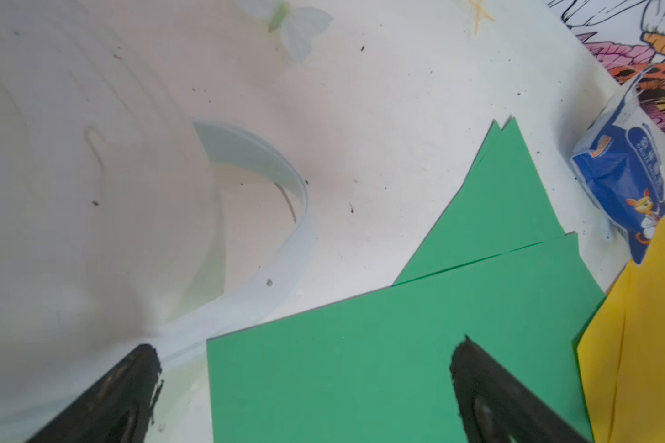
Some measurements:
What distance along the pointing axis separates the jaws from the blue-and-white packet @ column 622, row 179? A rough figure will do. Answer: 16 cm
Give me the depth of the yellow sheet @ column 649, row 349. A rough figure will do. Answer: 32 cm
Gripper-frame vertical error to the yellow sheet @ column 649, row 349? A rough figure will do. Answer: Down 20 cm
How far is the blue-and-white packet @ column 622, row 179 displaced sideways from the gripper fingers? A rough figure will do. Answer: Right 25 cm
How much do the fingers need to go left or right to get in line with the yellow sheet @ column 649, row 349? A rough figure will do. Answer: Right 35 cm
